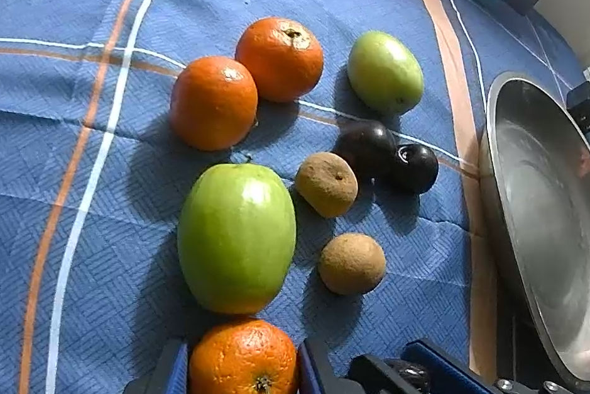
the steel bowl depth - 23 centimetres
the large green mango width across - 4 centimetres
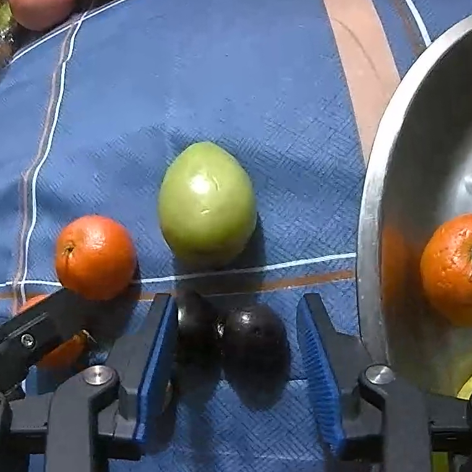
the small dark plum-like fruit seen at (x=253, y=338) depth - 12 centimetres
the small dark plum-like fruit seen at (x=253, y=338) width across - 2 centimetres
